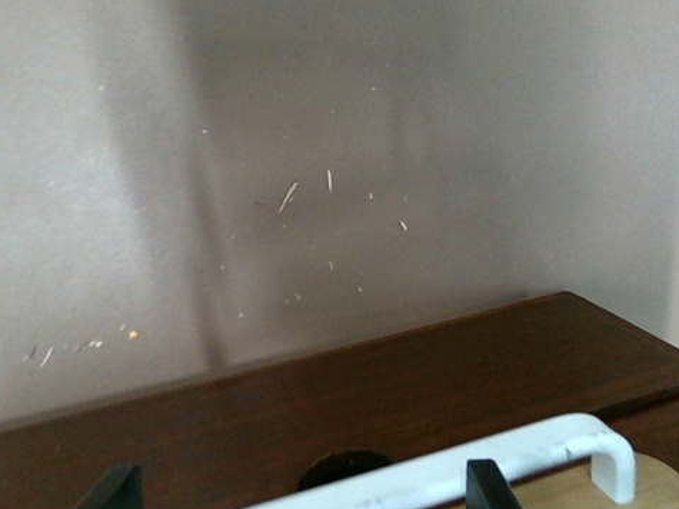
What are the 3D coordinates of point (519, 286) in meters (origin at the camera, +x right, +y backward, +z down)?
(0.108, -0.332, 0.020)

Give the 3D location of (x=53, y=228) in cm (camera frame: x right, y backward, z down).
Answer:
(-13.2, -25.3, -1.2)

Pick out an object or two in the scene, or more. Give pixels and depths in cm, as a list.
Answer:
- handle (372,499): 15.2 cm

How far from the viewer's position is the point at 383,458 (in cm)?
21.3

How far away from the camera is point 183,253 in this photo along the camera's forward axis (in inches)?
10.75

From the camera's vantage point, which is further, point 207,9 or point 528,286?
point 528,286

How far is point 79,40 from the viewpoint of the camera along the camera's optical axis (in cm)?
23.7

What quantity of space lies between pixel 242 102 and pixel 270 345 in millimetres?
126

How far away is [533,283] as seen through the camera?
334 millimetres

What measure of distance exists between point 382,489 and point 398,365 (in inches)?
5.07

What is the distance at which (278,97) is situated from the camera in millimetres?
265

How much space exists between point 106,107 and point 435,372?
0.640 feet

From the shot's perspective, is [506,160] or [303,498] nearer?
[303,498]

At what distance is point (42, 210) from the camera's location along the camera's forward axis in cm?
25.0

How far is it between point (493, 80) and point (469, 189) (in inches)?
2.25

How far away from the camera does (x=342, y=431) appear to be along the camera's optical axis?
0.23m

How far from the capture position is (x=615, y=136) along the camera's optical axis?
320mm

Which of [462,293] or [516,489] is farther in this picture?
[462,293]
